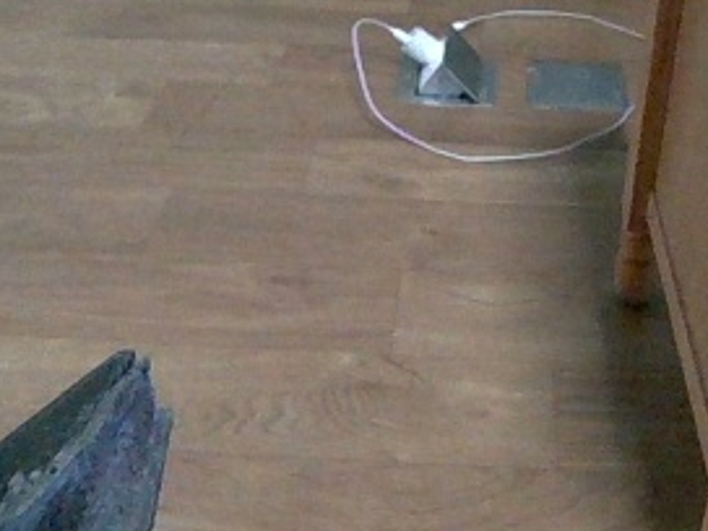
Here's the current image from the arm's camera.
If I'm looking through this camera, how far away is the spot at (404, 81)? Give it in centimetres. 124.3
What's the depth of the plank floor near (115, 303) in this frame? Give it in centimetres. 95.5
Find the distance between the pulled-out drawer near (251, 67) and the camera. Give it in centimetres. No pulled-out drawer in view
